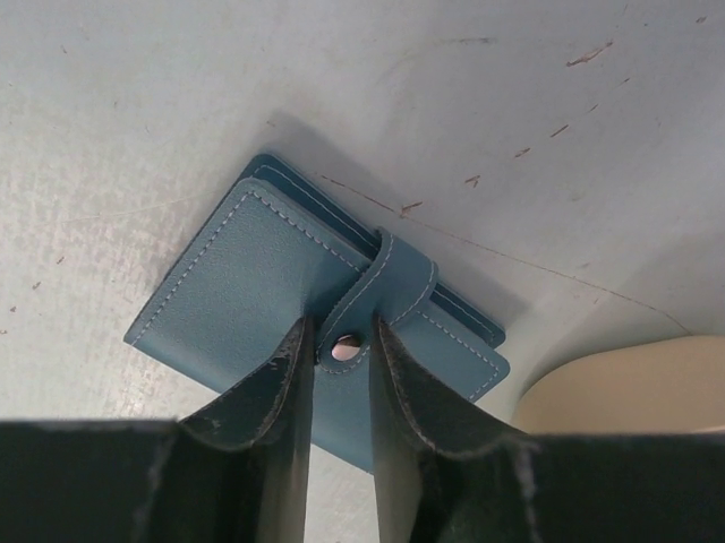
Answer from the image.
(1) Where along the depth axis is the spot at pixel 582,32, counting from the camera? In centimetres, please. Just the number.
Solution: 12.3
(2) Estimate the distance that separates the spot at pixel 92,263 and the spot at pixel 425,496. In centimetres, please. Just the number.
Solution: 14.5
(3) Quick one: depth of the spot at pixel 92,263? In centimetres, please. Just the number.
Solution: 15.7
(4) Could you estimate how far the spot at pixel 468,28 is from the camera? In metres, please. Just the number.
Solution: 0.123
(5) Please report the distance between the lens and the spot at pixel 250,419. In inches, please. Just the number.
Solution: 2.9
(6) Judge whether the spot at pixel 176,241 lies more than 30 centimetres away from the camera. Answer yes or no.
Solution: no
